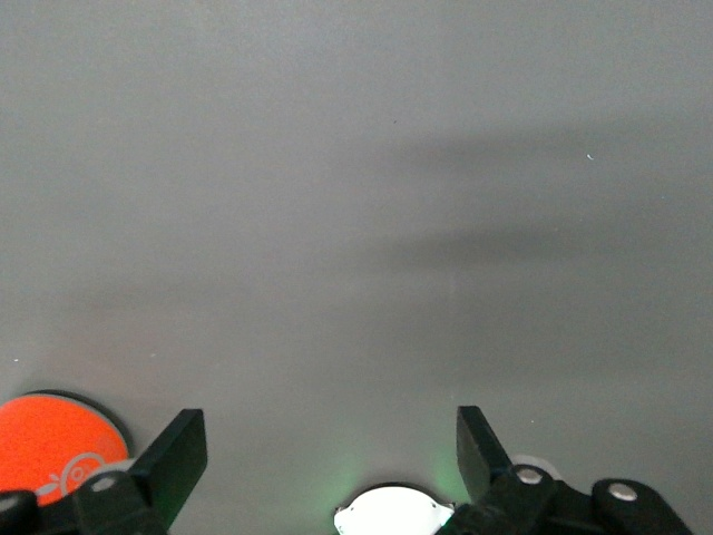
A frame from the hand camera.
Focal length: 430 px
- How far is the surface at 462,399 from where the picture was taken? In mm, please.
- I'd estimate 560 mm.
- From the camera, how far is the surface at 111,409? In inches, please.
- Close to 23.4 in.
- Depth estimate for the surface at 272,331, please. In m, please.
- Somewhere near 0.524 m.
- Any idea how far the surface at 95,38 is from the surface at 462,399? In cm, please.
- 55.8 cm or so.
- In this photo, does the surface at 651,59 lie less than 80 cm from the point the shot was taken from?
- Yes.
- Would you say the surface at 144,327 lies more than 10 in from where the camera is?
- Yes.
